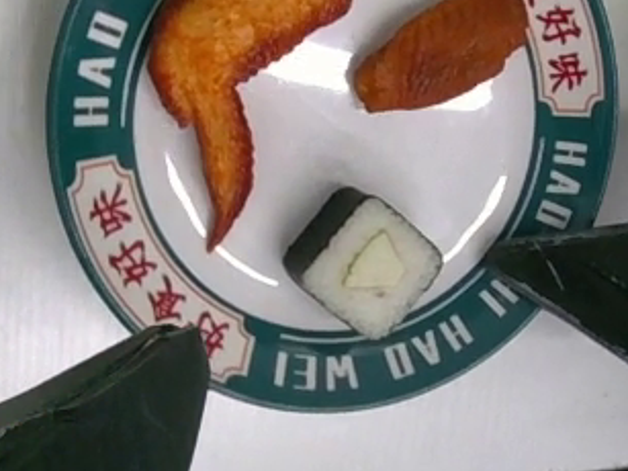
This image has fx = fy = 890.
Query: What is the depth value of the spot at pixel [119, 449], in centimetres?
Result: 11.9
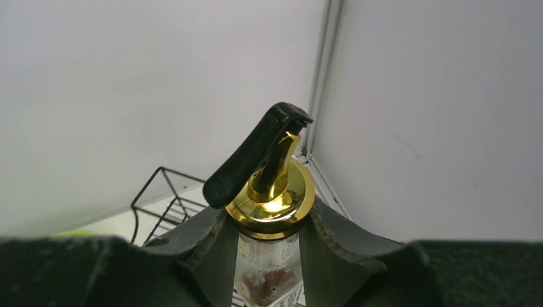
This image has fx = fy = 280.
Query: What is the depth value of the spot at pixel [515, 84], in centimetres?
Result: 29.3
